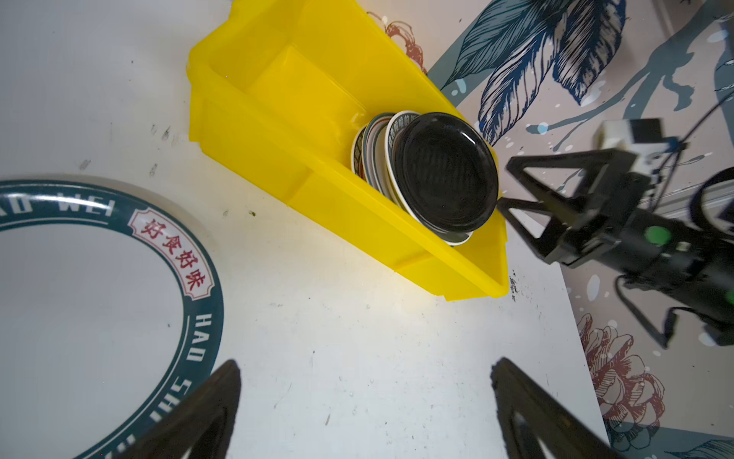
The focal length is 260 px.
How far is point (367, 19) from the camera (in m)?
0.326
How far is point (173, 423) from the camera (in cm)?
6.6
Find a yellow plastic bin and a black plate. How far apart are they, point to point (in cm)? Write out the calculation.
Yellow plastic bin: at (299, 69), depth ≈ 35.4 cm
Black plate: at (444, 168), depth ≈ 36.3 cm
Difference in the image plane ≈ 23.7 cm
Depth difference = 36.3 - 35.4 = 0.9 cm
Distance = √(difference in the image plane² + depth difference²) = √(23.7² + 0.9²) = 23.7 cm
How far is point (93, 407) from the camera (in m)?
0.155
